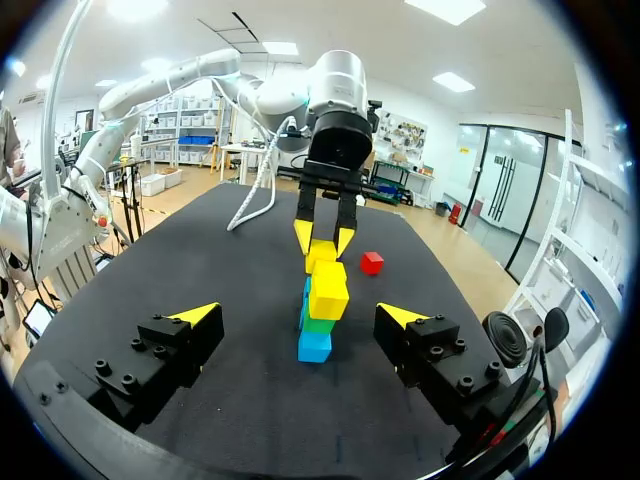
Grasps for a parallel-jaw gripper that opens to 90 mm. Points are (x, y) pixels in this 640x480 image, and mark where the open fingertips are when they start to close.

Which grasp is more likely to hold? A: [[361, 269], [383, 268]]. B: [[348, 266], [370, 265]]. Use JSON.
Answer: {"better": "A", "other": "finger_hits_object"}

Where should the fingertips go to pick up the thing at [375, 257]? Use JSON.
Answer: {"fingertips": [[354, 264], [386, 269]]}

